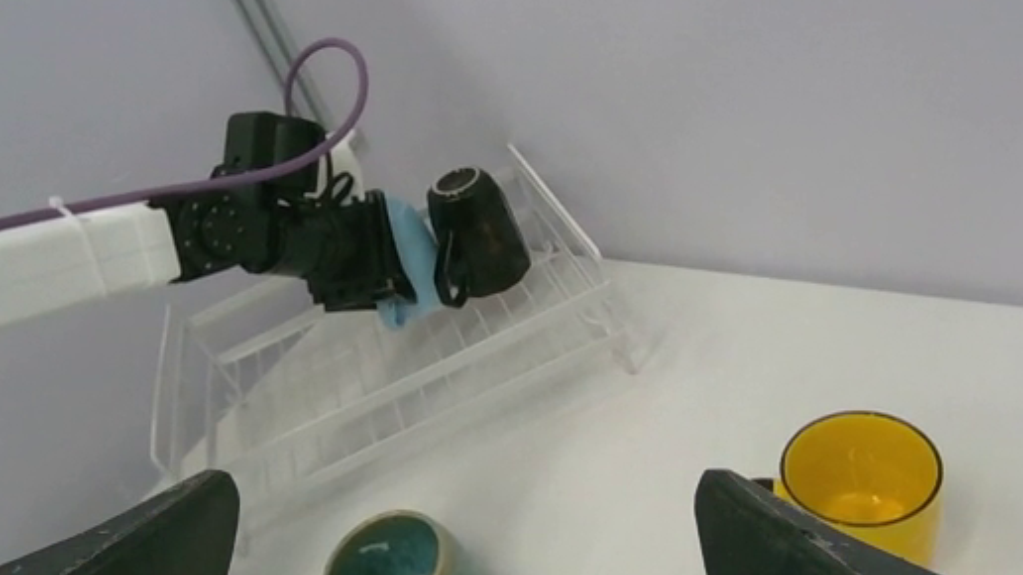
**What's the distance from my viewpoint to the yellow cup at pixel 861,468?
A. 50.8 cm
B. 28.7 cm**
A

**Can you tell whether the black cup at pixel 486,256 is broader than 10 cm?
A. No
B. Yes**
A

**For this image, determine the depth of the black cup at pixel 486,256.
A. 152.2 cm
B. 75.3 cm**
B

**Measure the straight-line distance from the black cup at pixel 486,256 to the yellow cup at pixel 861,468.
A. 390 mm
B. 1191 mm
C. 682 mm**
A

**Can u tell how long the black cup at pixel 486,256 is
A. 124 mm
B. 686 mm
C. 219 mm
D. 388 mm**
A

